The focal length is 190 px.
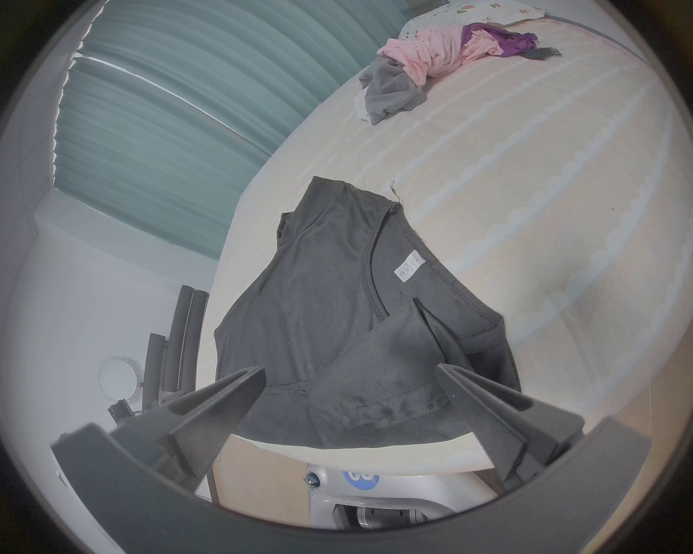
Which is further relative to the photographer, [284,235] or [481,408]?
[284,235]

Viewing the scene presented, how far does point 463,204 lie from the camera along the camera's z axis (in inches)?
6.54

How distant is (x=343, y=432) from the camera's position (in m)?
0.158

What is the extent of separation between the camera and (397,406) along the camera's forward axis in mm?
139

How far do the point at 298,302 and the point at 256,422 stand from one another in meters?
0.237

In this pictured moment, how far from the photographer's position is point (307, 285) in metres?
0.280

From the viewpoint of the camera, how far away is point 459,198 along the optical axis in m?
0.171

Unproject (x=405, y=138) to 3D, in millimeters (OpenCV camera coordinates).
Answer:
(97, -227, 256)

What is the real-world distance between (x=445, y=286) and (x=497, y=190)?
115 millimetres

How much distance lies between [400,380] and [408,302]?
7.2cm

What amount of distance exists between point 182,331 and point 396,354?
7.784 feet

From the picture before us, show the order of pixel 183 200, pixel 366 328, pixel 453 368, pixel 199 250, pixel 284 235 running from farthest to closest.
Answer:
pixel 199 250 > pixel 183 200 > pixel 284 235 > pixel 366 328 > pixel 453 368

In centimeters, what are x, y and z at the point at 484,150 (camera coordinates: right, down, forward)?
(16.4, -15.0, 16.2)

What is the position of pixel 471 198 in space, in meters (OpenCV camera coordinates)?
(0.129, -0.080, 0.162)

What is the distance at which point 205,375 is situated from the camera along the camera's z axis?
0.533 meters

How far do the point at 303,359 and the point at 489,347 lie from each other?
0.211 m

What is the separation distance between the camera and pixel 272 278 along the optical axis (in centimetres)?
36.2

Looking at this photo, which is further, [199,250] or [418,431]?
[199,250]

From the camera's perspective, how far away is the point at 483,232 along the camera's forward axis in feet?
0.480

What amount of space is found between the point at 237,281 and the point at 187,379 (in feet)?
6.071

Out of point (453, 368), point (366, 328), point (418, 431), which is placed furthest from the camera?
point (366, 328)

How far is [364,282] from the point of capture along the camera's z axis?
0.213 m

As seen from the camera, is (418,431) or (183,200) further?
(183,200)
